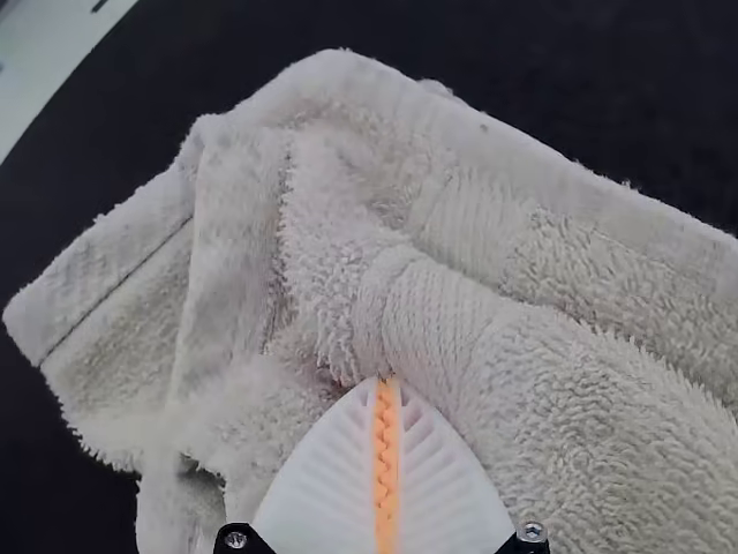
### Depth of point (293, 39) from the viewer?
Close to 9.9 in.

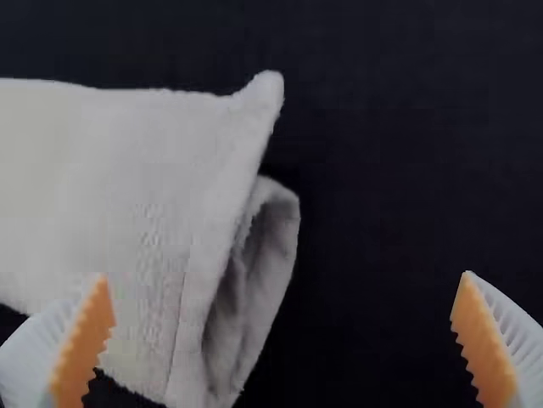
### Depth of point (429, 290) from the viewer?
Close to 5.5 in.

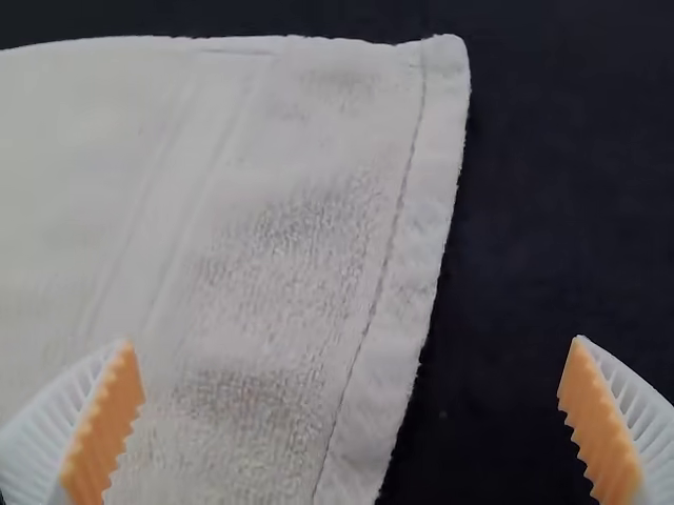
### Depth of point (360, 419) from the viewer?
Close to 5.2 in.

